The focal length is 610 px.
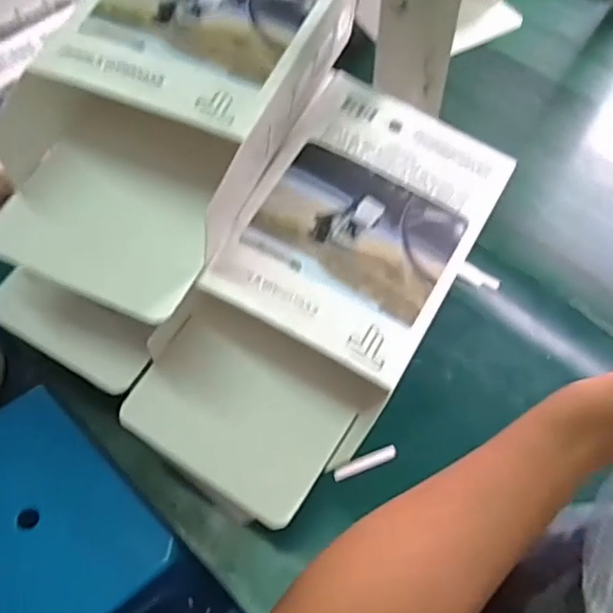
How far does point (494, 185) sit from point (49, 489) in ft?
1.971

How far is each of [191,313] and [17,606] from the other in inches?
18.49

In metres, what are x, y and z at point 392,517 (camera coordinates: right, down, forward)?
(0.046, 0.114, 0.331)

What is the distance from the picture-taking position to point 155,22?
1.124 ft

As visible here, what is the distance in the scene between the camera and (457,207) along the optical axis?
1.213 feet

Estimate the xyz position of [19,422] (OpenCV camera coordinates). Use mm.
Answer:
(-336, 137, 719)

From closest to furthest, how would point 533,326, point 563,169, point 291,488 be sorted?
point 291,488, point 533,326, point 563,169

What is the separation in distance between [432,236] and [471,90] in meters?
0.348

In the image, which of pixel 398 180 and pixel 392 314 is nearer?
pixel 392 314

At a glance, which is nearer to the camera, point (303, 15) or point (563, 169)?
point (303, 15)

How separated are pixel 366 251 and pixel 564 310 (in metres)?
0.229

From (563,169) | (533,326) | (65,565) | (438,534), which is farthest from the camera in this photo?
(65,565)

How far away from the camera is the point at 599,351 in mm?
475

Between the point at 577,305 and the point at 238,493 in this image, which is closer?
the point at 238,493

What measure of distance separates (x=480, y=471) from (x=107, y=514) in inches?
20.05

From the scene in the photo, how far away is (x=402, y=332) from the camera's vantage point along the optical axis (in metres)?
0.334

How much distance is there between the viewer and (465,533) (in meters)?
0.327

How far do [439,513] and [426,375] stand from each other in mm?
149

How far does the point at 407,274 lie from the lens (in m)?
0.348

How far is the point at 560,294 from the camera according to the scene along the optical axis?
19.88 inches

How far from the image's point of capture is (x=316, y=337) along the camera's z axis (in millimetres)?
331

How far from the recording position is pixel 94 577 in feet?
2.232

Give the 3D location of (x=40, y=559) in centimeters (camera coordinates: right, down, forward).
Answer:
(-29.7, 28.2, 68.5)
